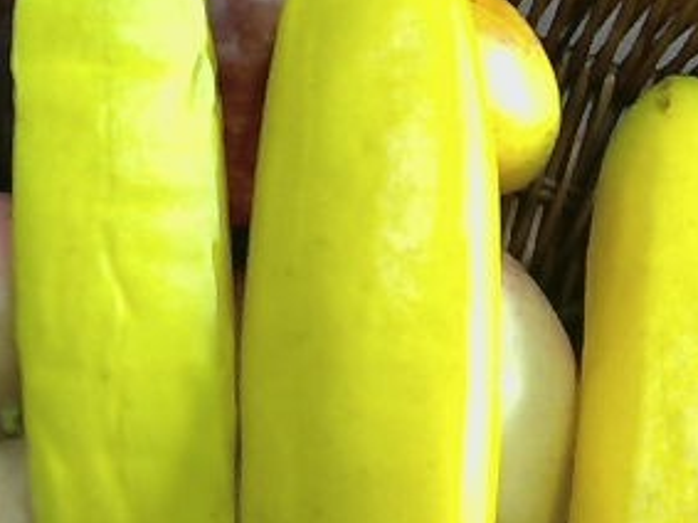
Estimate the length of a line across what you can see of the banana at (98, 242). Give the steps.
Real size ≈ 3.3 cm
Opposite edges: (17, 244), (229, 240)
Size in pixels = √((229 − 17)² + (244 − 240)²) = 212 px
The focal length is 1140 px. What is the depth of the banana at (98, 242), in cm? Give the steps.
Distance = focal length × real size / size in pixels = 1140 × 3.3 / 212 = 17.7 cm
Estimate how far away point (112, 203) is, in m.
0.179
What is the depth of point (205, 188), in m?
0.184
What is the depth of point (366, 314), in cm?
16.9
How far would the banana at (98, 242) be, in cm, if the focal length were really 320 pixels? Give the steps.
Distance = focal length × real size / size in pixels = 320 × 3.3 / 212 = 5.0 cm
